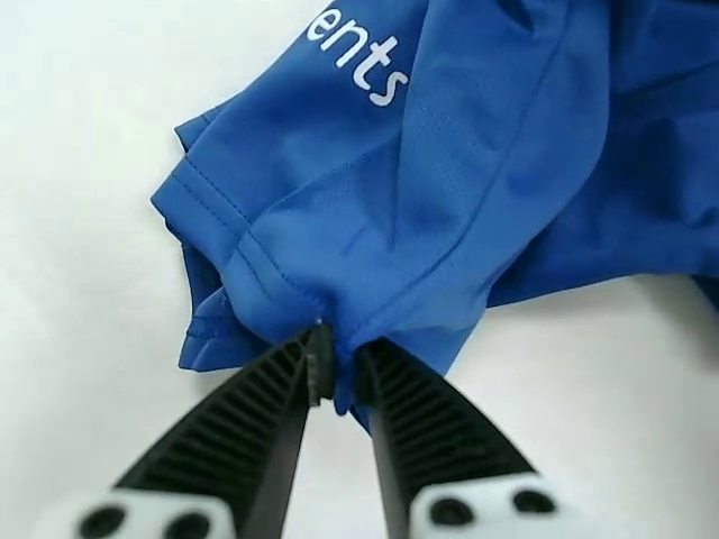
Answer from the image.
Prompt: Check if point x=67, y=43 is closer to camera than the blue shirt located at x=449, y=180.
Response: No.

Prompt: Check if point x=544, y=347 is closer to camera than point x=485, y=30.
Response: No.

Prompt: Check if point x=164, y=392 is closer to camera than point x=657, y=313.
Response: No.

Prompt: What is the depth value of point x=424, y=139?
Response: 5.6 inches.

